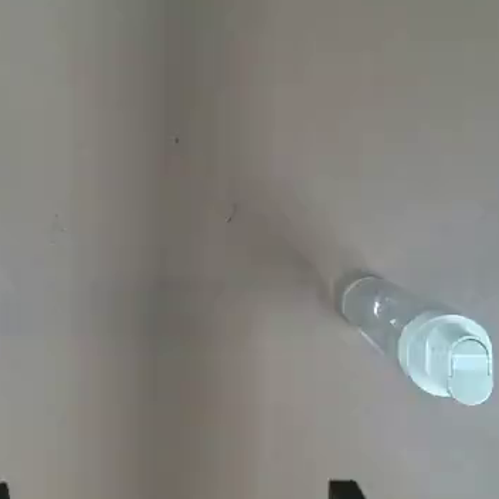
**Question:** Teleop here, how wide is the white cap located at [444, 348] so I can set the jaws in inches? Answer in JSON.
**Answer:** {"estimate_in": 3}

**Question:** what depth is the white cap located at [444, 348] at
(in inches) Answer in JSON.
**Answer:** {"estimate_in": 14}

